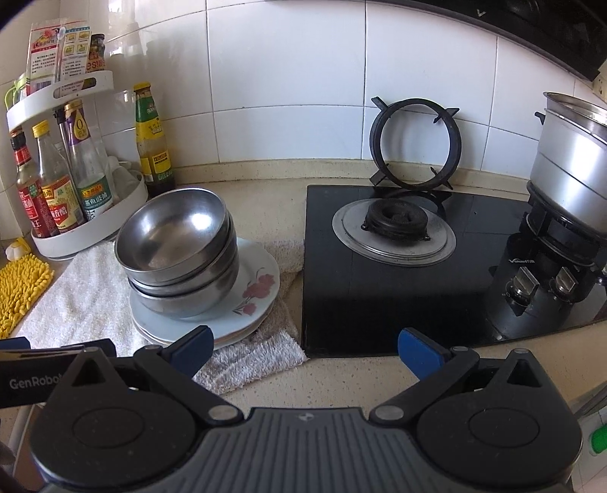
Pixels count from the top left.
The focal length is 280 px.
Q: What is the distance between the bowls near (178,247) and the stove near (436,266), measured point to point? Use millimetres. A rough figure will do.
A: distance from the bowls near (178,247) to the stove near (436,266) is roughly 307 mm
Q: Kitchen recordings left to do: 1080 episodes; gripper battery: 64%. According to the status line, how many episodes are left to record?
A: 1080 episodes
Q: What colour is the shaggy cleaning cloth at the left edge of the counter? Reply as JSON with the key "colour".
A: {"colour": "yellow"}
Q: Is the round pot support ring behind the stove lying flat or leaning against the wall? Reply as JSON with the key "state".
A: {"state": "leaning against the wall"}
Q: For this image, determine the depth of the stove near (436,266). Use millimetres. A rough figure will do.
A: As far as I can tell, the stove near (436,266) is 345 mm from the camera.
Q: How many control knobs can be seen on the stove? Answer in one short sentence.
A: There are two control knobs on the stove.
